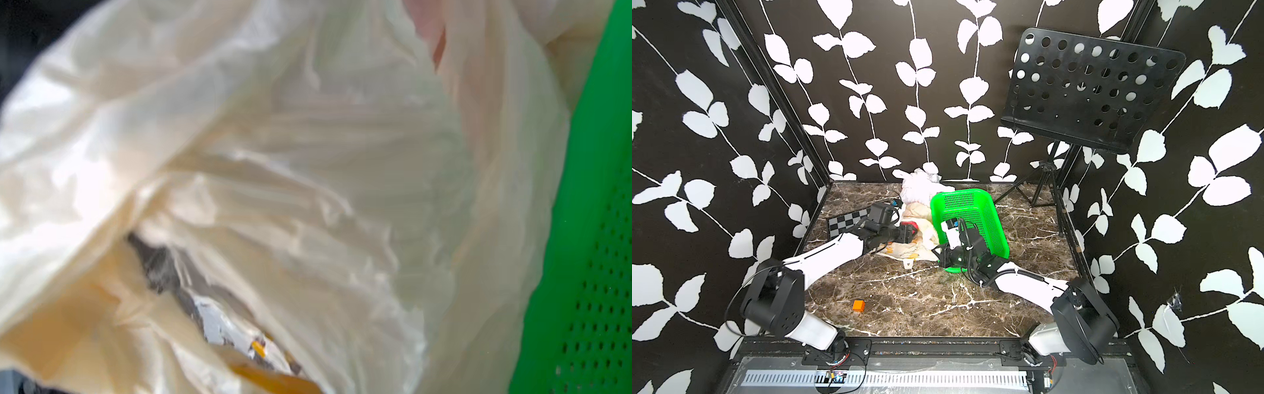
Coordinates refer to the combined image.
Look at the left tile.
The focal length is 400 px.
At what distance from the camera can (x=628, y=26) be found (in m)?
0.15

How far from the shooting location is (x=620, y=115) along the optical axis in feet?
0.48

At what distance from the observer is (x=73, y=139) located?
0.05 m

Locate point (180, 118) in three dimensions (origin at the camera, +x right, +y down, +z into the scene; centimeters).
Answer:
(-1.8, -1.0, 5.3)

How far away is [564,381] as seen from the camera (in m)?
0.15

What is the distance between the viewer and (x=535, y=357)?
135 millimetres

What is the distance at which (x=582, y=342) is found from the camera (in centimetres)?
15.1

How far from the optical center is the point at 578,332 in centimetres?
14.8

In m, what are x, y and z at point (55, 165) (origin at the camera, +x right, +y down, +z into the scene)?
(-0.035, -0.004, 0.054)

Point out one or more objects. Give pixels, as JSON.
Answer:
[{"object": "film", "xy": [251, 130]}]

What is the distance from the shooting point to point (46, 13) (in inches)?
5.49
